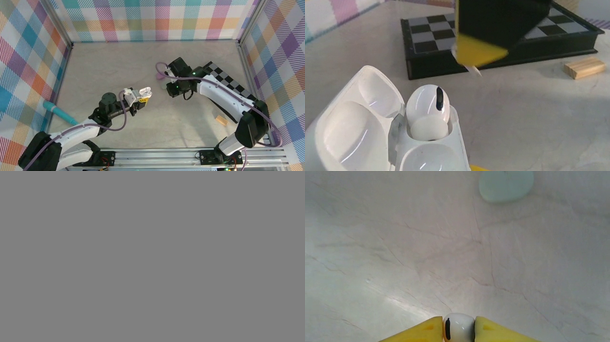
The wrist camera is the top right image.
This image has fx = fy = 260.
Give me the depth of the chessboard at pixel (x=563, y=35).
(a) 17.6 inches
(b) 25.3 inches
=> a
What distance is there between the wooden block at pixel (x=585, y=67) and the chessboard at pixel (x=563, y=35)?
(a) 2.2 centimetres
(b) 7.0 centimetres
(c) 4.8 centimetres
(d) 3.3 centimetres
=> b
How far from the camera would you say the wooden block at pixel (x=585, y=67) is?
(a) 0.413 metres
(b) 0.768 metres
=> a
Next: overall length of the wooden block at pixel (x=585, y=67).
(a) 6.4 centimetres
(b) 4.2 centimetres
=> a
